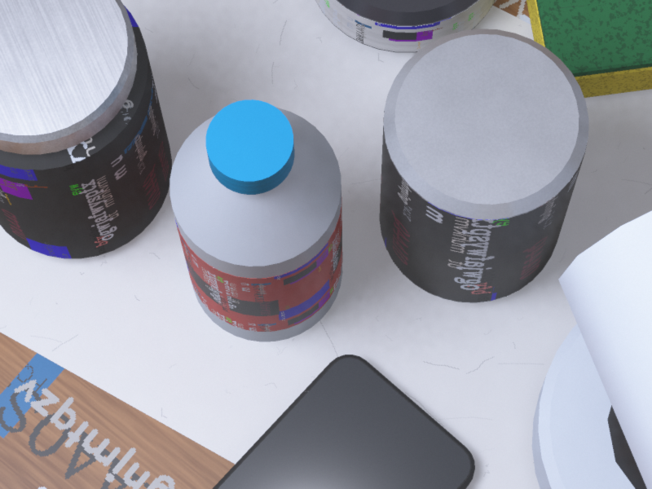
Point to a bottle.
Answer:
[260,220]

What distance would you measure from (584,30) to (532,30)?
3.6 centimetres

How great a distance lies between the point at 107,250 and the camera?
0.79 meters

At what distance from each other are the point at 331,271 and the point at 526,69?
0.11m

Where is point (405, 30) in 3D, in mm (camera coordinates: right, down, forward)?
(33, -88, 796)

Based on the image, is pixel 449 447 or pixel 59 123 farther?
pixel 449 447

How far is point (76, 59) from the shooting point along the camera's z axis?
26.87 inches

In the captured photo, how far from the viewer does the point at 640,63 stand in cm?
78.5

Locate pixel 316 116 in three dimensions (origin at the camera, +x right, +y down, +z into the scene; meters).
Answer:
(-0.004, -0.054, 0.812)

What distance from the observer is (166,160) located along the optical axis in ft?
2.55

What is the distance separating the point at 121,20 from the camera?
2.255ft

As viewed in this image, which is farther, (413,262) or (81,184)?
(413,262)

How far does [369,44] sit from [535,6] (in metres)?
0.07

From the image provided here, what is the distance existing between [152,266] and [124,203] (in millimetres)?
48

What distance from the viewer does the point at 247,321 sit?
0.76 m

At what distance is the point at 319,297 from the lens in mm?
754

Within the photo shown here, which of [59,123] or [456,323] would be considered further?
[456,323]

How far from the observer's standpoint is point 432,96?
0.69 m
